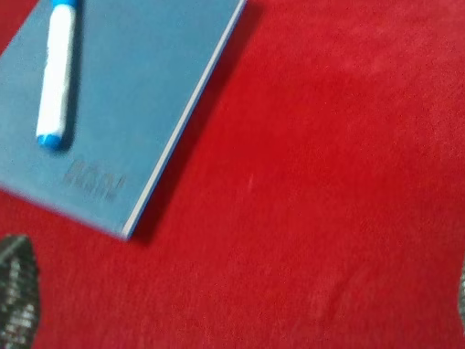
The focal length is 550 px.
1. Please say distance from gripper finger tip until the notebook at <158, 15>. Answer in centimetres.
34.1 cm
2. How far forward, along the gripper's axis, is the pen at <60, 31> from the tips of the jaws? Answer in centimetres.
31.9 cm
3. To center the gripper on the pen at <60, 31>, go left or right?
left
